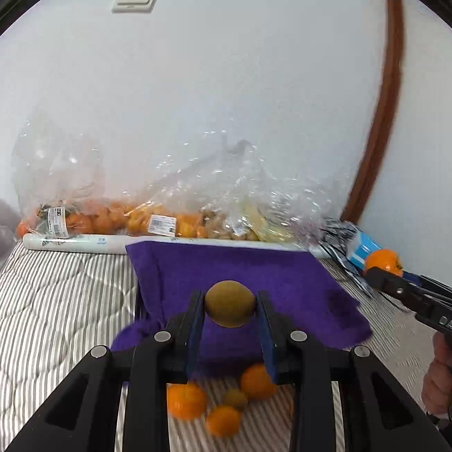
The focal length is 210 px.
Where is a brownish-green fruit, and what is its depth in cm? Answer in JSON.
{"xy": [230, 303], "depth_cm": 11.0}
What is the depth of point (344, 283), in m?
0.43
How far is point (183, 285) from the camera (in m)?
0.31
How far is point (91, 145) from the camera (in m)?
0.34
